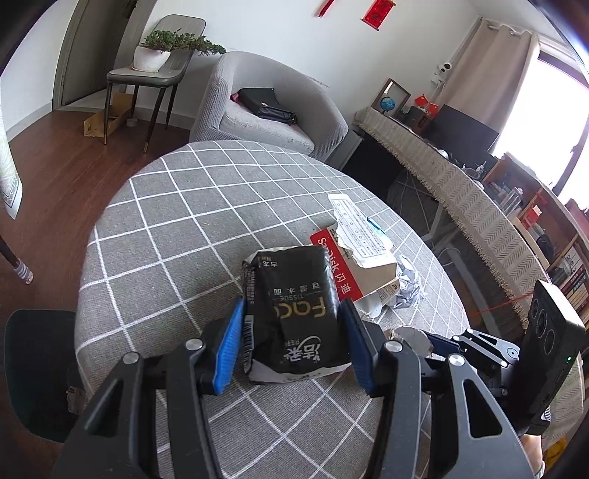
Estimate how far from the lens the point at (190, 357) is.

I'd say 2.6 inches.

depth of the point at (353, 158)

It's roughly 57.1 inches from the lens.

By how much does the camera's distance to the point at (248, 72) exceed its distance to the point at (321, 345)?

By about 36.4 inches.

